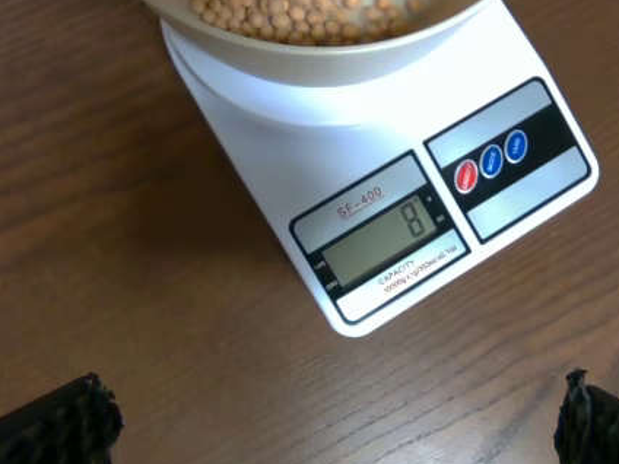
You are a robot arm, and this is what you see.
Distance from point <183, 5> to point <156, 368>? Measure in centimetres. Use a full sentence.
Going straight from point <156, 368> to point <183, 5> covers 16.0 centimeters.

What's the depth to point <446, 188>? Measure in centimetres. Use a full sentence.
Point <446, 188> has a depth from the camera of 21.5 centimeters.

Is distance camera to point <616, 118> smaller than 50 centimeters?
Yep

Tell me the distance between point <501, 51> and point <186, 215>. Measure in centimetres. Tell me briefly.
Straight-line distance, point <501, 51> to point <186, 215>: 17.0 centimeters.

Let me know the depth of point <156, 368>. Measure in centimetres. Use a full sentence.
Seen from the camera, point <156, 368> lies at a depth of 22.6 centimeters.

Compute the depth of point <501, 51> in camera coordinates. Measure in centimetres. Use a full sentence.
The image puts point <501, 51> at a depth of 22.0 centimeters.

